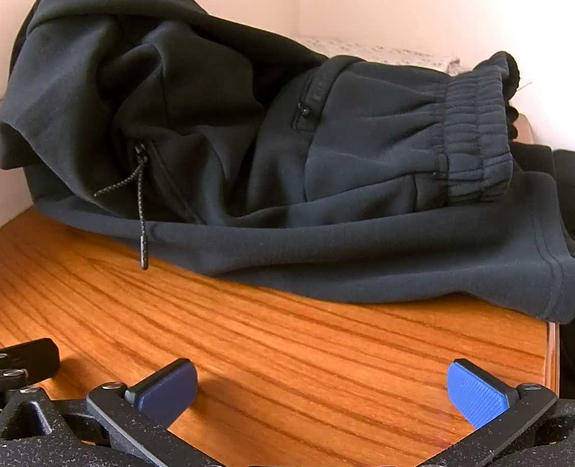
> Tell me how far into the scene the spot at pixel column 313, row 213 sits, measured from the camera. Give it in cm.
~20.0 cm
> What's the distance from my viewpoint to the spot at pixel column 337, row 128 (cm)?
~20.7 cm
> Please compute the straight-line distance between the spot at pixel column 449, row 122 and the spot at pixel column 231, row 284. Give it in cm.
~14.9 cm
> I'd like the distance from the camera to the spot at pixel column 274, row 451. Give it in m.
~0.132 m
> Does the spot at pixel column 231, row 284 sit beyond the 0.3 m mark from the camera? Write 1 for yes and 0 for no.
0
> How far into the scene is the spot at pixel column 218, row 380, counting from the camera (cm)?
~16.2 cm
